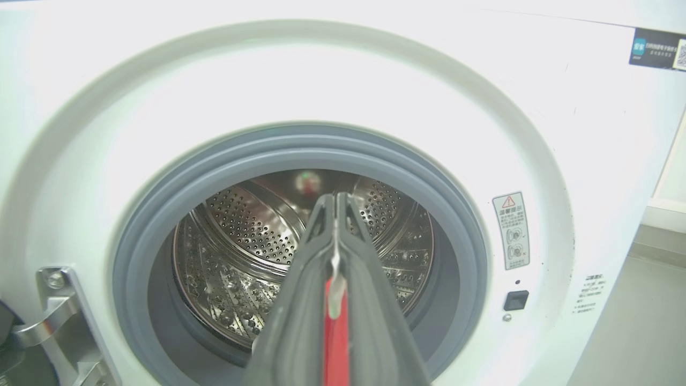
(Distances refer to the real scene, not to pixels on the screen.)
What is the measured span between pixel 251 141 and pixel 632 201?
325mm

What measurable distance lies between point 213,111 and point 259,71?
0.043m

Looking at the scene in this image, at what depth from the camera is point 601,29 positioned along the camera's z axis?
17.3 centimetres

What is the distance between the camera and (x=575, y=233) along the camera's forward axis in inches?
8.68

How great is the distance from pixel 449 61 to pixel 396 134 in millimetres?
58

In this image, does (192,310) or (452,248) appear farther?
(192,310)

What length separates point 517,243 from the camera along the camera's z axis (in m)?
0.240

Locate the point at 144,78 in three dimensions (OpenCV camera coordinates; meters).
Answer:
(-0.122, -0.067, 0.161)

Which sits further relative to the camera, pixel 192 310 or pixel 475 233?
pixel 192 310

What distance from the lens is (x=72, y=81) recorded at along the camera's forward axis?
151mm

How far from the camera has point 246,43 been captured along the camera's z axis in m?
0.157

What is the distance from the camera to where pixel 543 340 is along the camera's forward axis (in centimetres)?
26.2

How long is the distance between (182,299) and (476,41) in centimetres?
39.5

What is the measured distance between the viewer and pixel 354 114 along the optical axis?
0.189m

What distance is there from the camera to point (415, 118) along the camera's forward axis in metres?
0.191

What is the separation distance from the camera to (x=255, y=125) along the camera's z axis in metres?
0.186

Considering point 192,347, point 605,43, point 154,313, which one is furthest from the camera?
point 192,347

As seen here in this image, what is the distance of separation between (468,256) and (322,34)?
8.53 inches

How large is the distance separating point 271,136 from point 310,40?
0.228 feet

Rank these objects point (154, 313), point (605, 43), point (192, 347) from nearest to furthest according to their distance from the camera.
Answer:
1. point (605, 43)
2. point (154, 313)
3. point (192, 347)

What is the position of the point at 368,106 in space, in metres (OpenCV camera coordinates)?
(0.020, -0.056, 0.187)

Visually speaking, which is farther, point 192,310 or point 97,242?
point 192,310

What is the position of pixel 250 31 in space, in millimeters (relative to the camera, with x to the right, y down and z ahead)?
(-54, -92, 154)
